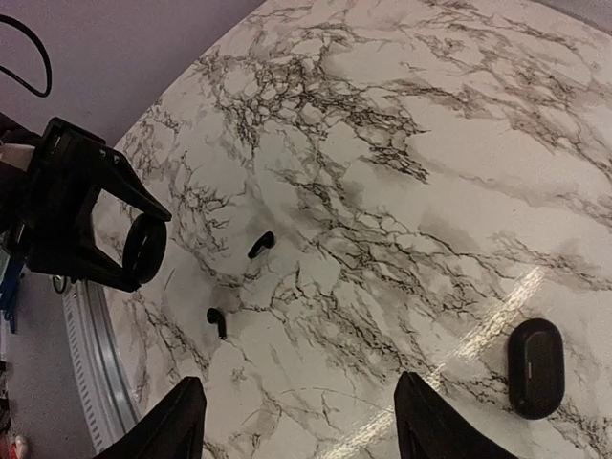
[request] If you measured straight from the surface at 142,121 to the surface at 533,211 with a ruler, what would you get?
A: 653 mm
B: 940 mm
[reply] A: 653 mm
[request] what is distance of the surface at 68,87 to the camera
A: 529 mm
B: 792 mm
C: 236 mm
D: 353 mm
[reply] A: 529 mm
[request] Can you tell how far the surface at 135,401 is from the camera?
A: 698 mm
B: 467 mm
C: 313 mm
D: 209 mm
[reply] C: 313 mm
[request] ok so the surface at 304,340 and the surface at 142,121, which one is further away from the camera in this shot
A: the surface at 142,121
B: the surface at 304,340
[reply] A: the surface at 142,121
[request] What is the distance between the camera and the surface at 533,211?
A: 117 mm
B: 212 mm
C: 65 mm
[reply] B: 212 mm
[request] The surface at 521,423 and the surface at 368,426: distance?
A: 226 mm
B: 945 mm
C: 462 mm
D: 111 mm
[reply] D: 111 mm
